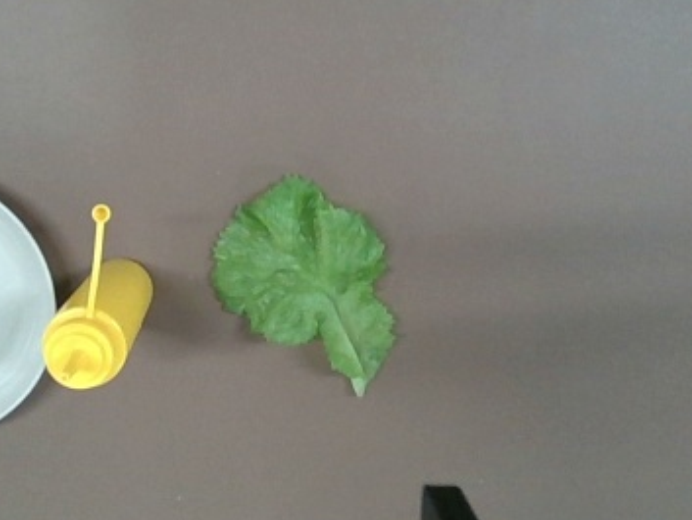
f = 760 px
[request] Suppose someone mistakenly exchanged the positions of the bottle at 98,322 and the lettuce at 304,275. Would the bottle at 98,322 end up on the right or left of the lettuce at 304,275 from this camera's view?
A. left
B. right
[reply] B
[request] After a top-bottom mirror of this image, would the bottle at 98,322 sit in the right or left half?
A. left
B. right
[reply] A
